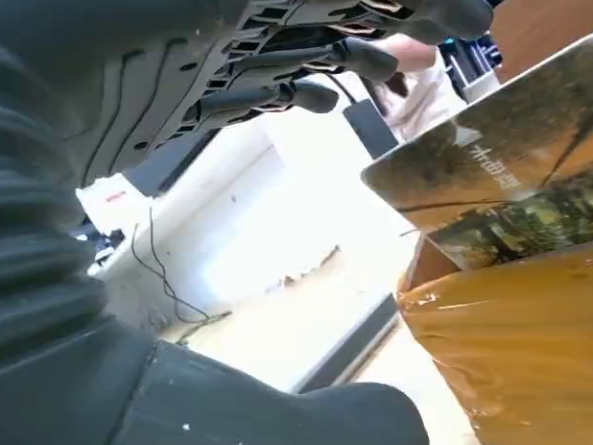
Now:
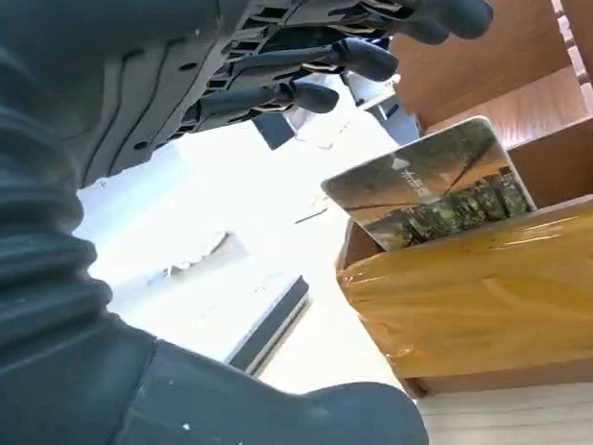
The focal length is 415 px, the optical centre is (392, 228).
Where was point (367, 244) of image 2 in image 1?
[440, 260]
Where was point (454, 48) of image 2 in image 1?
[574, 10]
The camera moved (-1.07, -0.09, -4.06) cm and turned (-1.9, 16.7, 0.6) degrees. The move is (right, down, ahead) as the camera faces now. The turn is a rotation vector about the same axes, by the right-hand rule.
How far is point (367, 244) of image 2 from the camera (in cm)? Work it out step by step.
Same point in image 1: (440, 260)
Lens distortion: small
With the camera's turn undone = (440, 260) rotated by (1.9, -16.7, -0.6) degrees = (318, 246)
Disparity in x = 318 − 367 = -49 px
Pixels from centre = 318 − 392 = -74 px
Depth = (focal length × move right − pixels from centre × move ahead) ÷ disparity = (415 × (-1.07) − (-74) × (-4.06)) ÷ (-49) = (-444.05 − 300.44) ÷ (-49) = -744.49 ÷ (-49) = 15.2 cm
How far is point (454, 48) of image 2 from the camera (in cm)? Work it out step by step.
Same point in image 1: (574, 10)
Lens distortion: small
With the camera's turn undone = (574, 10) rotated by (1.9, -16.7, -0.6) degrees = (443, 9)
Disparity in y = 9 − 48 = -39 px
Pixels from centre = 9 − 228 = -219 px
Depth = (focal length × move down − pixels from centre × move ahead) ÷ disparity = (415 × (-0.09) − (-219) × (-4.06)) ÷ (-39) = (-37.35 − 889.14) ÷ (-39) = -926.49 ÷ (-39) = 23.8 cm
